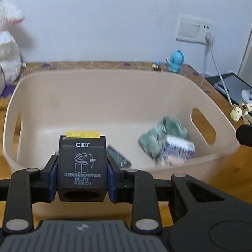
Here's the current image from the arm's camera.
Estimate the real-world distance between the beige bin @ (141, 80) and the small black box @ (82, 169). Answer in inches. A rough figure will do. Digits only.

11

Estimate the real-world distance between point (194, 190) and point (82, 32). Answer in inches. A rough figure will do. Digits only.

24

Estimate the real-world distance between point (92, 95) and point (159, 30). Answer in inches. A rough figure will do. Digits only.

17

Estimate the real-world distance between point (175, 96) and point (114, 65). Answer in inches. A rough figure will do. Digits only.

12

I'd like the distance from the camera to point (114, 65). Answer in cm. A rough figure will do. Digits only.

67

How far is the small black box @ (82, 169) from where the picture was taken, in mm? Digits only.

133

